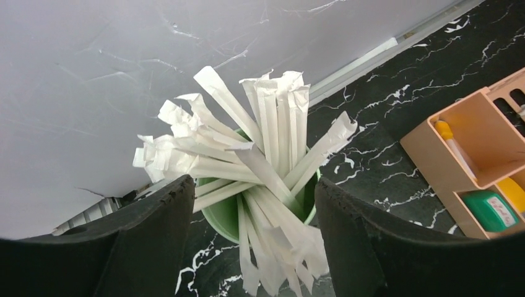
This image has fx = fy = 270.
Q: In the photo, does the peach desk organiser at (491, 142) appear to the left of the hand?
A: no
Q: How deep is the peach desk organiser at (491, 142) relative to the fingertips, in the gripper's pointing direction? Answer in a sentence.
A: Measured along the approach axis, the fingertips are short of the peach desk organiser at (491, 142) by 4.4 in.
